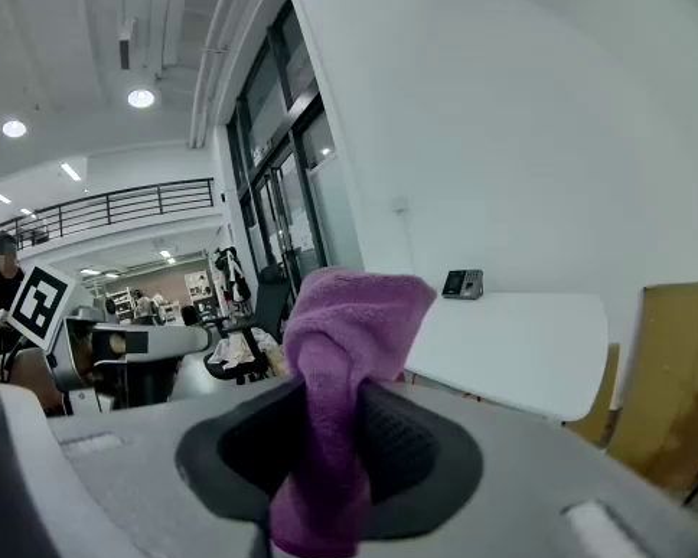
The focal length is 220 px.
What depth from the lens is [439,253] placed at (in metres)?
1.12

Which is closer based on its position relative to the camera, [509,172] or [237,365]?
[509,172]

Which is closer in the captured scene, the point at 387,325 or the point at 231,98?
the point at 387,325

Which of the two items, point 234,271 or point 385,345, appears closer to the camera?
point 385,345

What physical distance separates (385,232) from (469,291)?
665 millimetres

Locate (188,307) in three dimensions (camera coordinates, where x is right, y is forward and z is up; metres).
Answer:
(-3.250, 3.735, -0.614)

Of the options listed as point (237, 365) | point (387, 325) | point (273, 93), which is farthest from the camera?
point (273, 93)

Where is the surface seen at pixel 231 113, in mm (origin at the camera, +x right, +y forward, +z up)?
(-2586, 3764, 3783)

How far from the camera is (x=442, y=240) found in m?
1.09

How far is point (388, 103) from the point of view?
1050 mm

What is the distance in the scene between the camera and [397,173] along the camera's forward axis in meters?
1.17

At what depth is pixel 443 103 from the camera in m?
0.85

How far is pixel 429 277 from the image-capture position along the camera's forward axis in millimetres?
1199

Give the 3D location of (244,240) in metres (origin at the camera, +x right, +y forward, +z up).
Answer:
(-2.290, 4.412, 0.857)

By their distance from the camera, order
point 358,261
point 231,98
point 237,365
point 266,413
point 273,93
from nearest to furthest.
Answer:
point 266,413, point 237,365, point 358,261, point 273,93, point 231,98

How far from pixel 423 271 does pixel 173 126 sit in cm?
649.6

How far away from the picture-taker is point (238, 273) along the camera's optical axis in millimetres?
4065

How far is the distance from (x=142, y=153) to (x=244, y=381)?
644.4 cm

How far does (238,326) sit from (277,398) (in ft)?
4.67

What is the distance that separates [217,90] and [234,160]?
161.6cm

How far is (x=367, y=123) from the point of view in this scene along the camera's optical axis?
120.3cm

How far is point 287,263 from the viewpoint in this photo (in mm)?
3099

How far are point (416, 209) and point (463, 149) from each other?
0.39 m
